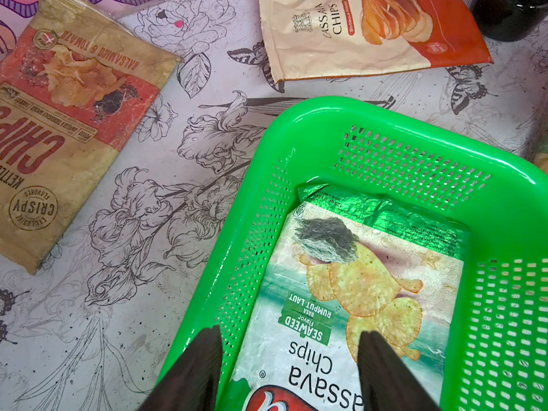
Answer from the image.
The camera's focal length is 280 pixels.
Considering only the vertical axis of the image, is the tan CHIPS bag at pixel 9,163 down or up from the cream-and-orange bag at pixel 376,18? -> Down
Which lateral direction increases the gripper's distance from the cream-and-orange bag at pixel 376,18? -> Left
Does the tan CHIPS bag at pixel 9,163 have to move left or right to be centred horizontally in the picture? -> Right
